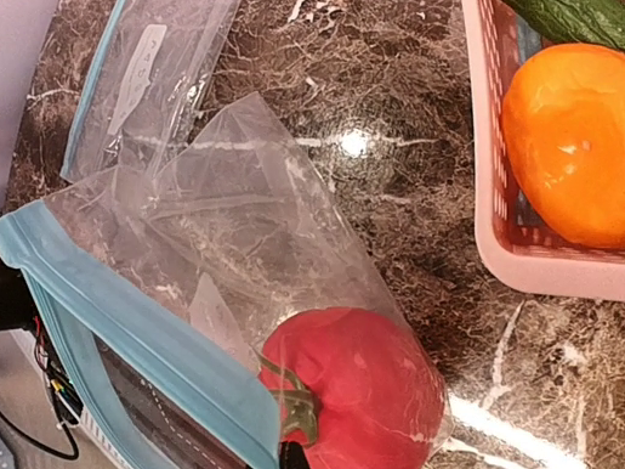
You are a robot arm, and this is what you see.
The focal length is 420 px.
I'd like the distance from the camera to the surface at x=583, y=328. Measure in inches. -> 6.9 in
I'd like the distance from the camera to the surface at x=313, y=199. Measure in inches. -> 9.8 in
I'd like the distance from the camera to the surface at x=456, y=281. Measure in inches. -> 8.2 in
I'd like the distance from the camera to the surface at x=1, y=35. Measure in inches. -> 16.6 in
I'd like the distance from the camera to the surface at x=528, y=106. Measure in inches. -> 5.5 in
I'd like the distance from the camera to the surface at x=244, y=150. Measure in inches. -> 10.8 in
